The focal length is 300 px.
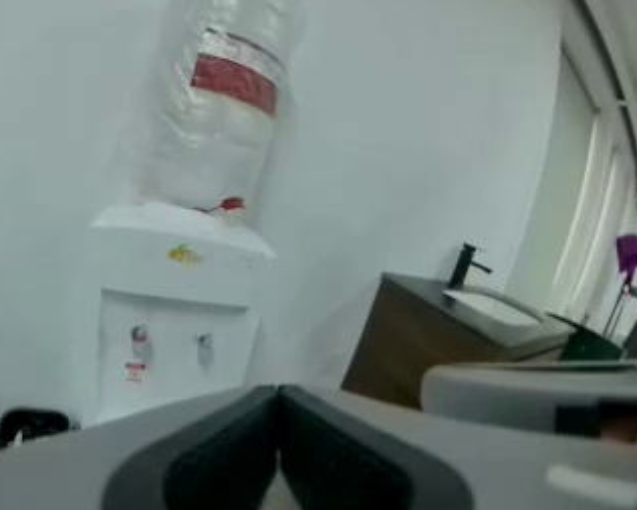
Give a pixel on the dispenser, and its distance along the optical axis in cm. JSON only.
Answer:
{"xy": [174, 317], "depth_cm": 46.3}

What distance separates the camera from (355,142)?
2.716 ft

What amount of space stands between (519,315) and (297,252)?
0.932m

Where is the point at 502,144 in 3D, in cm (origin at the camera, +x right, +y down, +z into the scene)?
(82.7, -47.2, 123.0)

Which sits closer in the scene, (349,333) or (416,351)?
(416,351)

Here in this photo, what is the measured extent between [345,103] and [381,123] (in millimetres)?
142

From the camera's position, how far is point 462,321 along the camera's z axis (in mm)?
804

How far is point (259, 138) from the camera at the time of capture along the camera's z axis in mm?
497

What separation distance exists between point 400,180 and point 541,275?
1316 millimetres

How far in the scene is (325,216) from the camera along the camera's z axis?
85.0cm

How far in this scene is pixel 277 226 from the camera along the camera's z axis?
2.563 ft

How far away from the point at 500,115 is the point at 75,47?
1497 mm

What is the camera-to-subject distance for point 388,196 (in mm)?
950

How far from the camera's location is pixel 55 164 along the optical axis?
1.530 feet

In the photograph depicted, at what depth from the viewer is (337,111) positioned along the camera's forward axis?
2.525 ft

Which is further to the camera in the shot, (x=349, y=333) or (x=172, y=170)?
(x=349, y=333)

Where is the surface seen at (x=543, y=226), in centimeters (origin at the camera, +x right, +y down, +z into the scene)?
(132.3, -14.7, 163.0)
